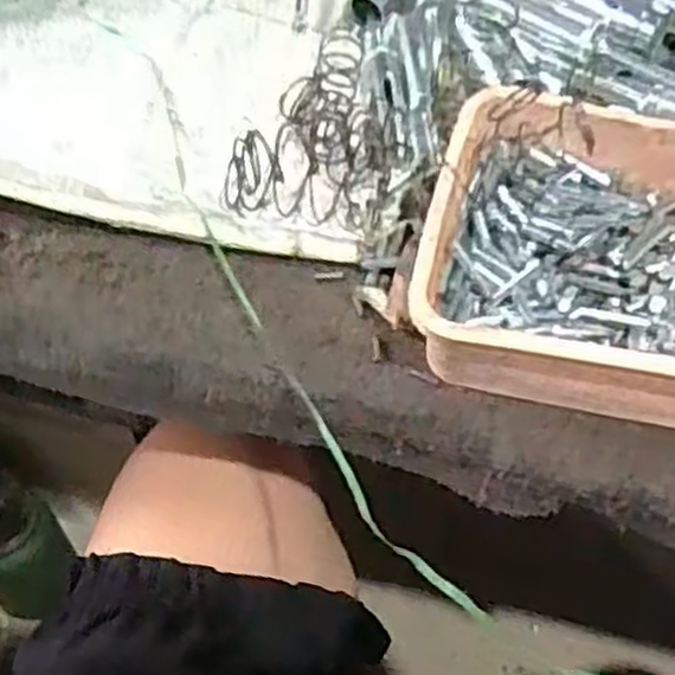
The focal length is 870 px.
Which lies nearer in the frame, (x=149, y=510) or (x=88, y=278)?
(x=88, y=278)

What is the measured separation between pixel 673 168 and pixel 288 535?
0.261 meters

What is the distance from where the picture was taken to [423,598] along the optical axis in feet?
1.690

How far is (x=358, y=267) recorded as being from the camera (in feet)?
1.330

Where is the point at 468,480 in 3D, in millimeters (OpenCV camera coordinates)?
(56, 62, 372)

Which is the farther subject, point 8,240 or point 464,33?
point 464,33

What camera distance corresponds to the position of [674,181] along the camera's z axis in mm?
421

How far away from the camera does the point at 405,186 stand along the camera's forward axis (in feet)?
1.438

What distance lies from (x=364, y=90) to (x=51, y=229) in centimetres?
17.1

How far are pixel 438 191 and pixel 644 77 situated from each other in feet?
0.487

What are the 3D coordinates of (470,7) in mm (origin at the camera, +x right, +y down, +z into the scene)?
(66, -161, 483)

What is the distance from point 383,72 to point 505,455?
0.221m

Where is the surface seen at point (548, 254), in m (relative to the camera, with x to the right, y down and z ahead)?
(0.088, -0.032, 0.382)

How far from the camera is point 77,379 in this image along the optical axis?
0.391m

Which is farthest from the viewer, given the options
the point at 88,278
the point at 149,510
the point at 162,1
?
the point at 162,1

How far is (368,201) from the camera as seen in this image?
432 millimetres

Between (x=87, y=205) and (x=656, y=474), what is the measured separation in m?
0.276

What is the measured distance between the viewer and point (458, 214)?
38.3 cm

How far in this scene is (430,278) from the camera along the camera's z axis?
1.160ft

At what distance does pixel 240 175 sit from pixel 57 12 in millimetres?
187

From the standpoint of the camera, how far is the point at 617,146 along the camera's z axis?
415mm

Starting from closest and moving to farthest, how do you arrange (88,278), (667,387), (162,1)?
1. (667,387)
2. (88,278)
3. (162,1)

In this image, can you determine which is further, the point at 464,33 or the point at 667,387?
the point at 464,33
